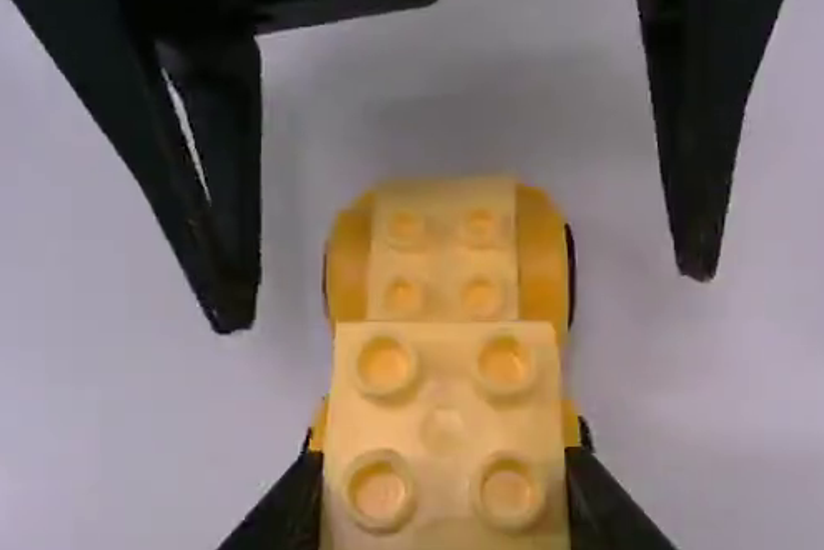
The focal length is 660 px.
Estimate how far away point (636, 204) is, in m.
0.186
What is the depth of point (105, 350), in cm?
18.1
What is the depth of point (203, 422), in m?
0.170
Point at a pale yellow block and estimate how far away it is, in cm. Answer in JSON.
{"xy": [446, 540], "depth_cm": 8.0}
